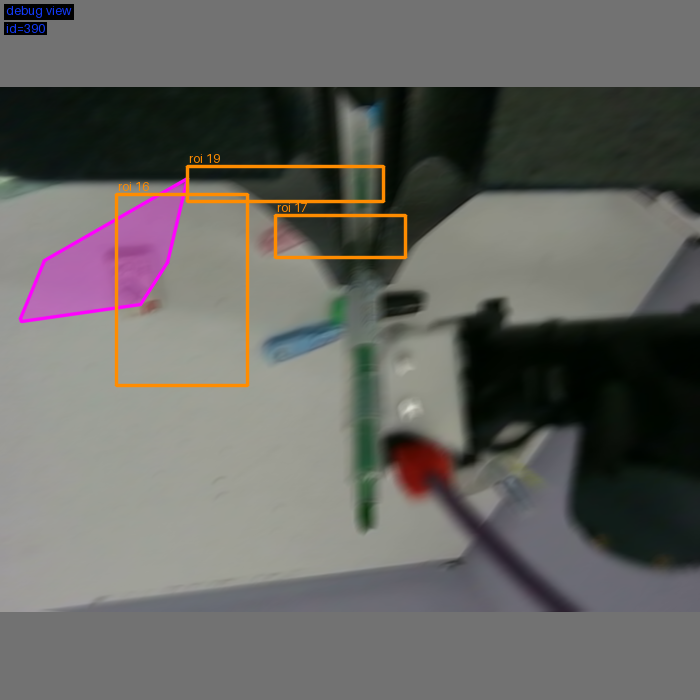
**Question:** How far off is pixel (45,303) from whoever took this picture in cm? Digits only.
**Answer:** 39.5

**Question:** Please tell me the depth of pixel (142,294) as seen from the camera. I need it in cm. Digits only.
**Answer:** 40.9

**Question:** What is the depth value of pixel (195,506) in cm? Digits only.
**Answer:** 59.0

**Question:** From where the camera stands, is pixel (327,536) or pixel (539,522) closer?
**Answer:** pixel (327,536)

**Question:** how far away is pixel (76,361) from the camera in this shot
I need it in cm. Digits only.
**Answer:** 43.2

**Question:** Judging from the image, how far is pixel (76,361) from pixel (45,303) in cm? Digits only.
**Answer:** 6.0

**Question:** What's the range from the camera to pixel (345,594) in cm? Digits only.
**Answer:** 83.3

